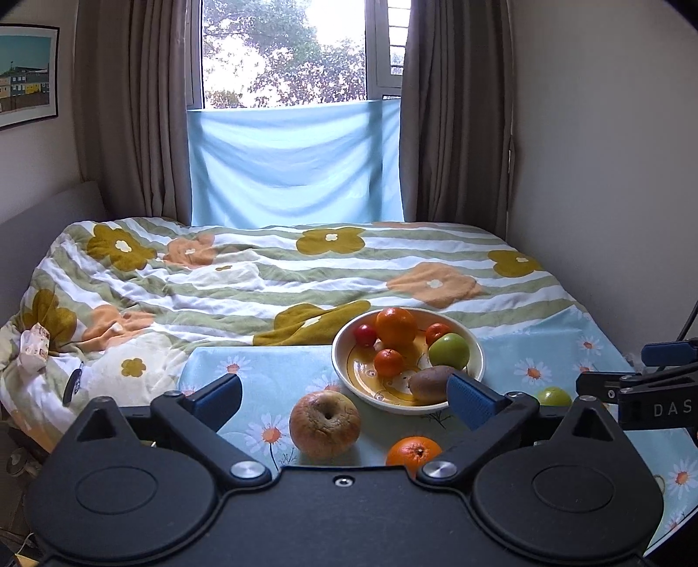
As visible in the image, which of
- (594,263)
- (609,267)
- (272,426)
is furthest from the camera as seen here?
(594,263)

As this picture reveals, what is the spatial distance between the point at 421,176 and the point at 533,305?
95.1cm

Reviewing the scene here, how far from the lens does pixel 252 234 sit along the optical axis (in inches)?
51.08

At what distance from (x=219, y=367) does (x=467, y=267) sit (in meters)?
0.914

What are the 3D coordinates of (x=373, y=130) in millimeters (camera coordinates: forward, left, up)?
(1475, -146, 869)

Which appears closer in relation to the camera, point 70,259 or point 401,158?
point 70,259

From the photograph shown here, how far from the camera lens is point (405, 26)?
120.6cm

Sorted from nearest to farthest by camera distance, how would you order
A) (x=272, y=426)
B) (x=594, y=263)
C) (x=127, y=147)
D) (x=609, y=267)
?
(x=272, y=426) < (x=609, y=267) < (x=594, y=263) < (x=127, y=147)

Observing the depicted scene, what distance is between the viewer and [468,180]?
1.459 m

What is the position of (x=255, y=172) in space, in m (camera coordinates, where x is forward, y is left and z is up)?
(1.542, 0.457, 0.668)

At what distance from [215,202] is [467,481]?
5.875 ft

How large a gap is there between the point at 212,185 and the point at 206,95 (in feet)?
1.667

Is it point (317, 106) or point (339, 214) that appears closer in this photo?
point (317, 106)

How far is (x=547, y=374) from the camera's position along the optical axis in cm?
39.8

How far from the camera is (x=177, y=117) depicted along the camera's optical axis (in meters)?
1.234

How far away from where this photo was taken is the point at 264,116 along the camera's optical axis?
140.1cm

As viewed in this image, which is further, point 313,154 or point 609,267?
point 313,154

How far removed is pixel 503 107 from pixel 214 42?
1.486 m

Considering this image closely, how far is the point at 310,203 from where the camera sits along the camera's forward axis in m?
1.638

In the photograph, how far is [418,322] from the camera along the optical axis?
1.594 feet

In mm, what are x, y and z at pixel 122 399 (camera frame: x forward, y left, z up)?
(586, 498, -217)

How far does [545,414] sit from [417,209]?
1.625 metres

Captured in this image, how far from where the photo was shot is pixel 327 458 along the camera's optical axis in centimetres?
31.3
